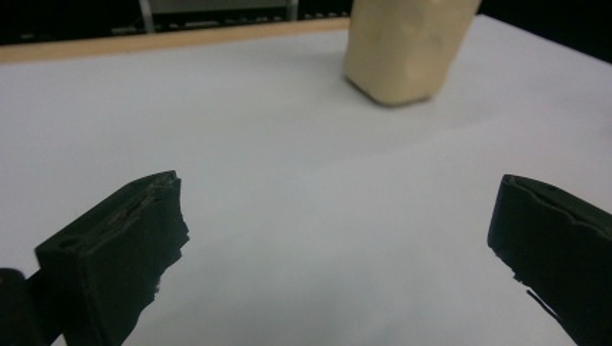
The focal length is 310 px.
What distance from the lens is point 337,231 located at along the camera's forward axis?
0.185 meters

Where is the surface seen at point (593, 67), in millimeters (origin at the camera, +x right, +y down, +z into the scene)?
(398, -148, 431)

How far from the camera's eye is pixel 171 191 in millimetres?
79

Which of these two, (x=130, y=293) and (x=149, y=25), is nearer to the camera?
(x=130, y=293)

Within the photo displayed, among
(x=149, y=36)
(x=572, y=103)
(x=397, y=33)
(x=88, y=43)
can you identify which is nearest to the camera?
(x=397, y=33)

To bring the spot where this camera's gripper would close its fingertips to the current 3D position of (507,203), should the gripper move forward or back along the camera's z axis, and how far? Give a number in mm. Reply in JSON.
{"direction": "back", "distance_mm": 31}

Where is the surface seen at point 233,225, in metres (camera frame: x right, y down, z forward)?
(-0.042, 0.030, 0.180)

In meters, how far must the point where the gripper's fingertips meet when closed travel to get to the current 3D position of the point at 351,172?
0.113

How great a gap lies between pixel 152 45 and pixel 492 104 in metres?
0.400

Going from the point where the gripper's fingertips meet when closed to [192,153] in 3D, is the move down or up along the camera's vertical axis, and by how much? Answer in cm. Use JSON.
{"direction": "up", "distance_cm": 2.2}

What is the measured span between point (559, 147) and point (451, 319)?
219mm

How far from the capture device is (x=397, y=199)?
20.9cm

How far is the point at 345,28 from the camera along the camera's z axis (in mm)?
509

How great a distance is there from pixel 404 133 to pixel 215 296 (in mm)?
197

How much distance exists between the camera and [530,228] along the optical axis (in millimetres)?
77

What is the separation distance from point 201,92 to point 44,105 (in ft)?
0.390

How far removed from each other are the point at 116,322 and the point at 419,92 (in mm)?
291

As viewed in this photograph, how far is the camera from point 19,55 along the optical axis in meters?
0.329

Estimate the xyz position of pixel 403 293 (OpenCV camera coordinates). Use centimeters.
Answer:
(5.0, 6.2, 16.0)

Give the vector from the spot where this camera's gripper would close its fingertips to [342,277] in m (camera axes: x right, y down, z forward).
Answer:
(0.010, 0.047, 0.050)

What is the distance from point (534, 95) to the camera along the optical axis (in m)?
0.349

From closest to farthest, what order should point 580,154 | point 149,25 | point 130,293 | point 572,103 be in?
point 130,293 → point 580,154 → point 572,103 → point 149,25

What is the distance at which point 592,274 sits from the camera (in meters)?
0.064

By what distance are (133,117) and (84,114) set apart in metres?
0.037

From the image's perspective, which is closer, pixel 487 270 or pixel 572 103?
pixel 487 270

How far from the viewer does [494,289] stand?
0.167m

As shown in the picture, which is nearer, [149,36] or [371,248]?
[371,248]
